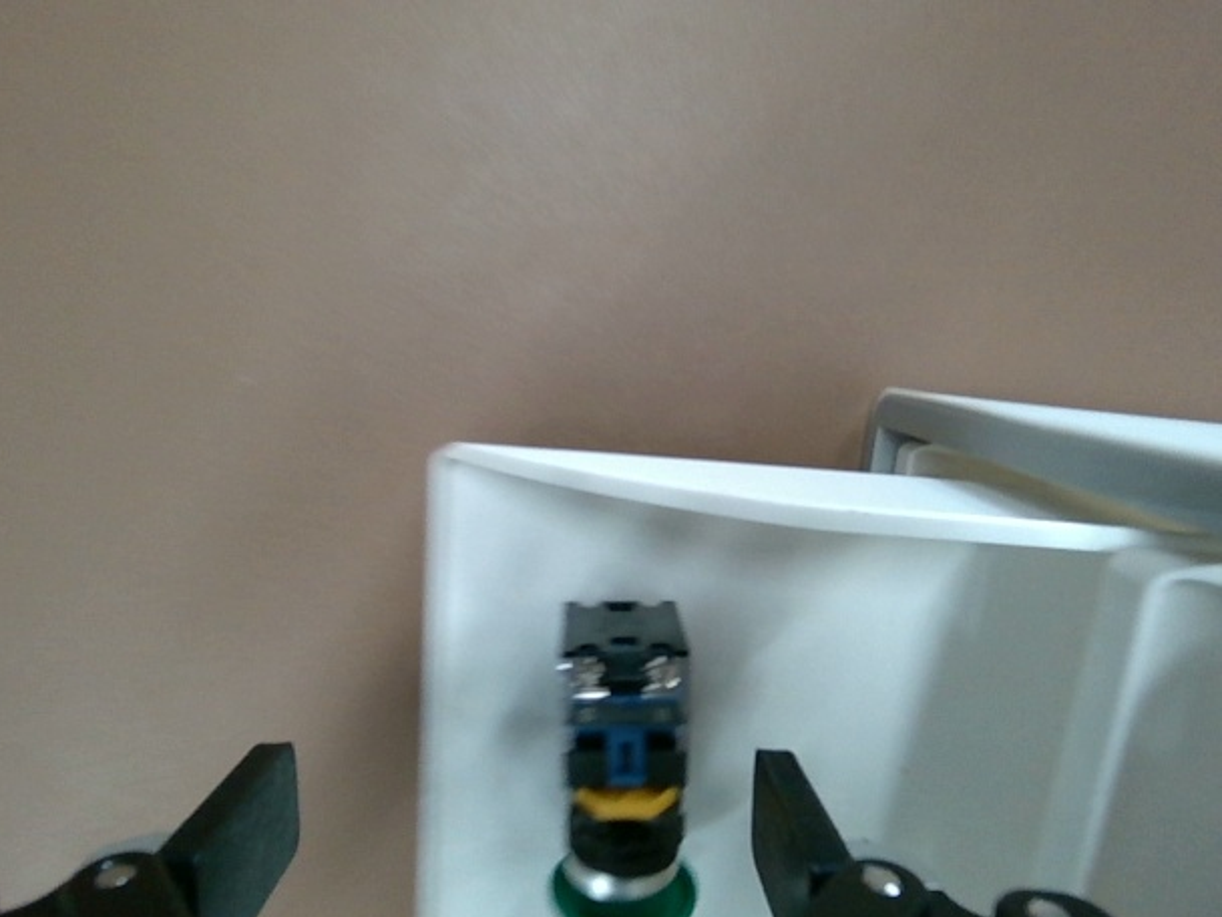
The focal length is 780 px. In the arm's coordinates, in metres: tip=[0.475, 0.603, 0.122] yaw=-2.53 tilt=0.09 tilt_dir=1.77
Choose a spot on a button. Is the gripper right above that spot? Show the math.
Button: at (622, 765)
Spot straight below the gripper: (551, 654)
Gap right in the picture ≈ 0.019 m
Gap up in the picture ≈ -0.012 m
Picture right, in the arm's axes = (cos(yaw), sin(yaw)) = (cos(-2.53), sin(-2.53)) = (-0.819, -0.574)
Picture up, in the arm's axes = (-sin(yaw), cos(yaw)) = (0.574, -0.819)
Move = gap right × picture right + gap up × picture up = 0.019 × (-0.819, -0.574) + (-0.012) × (0.574, -0.819) = (-0.022, -0.001) m
Target = tip + move = (0.475, 0.603) + (-0.022, -0.001) = (0.453, 0.602) m
Distance to move = √((-0.022)² + (-0.001)²) = 0.022 m
Lined up (within 0.02 m)? 0.022 ≥ 0.02, so no
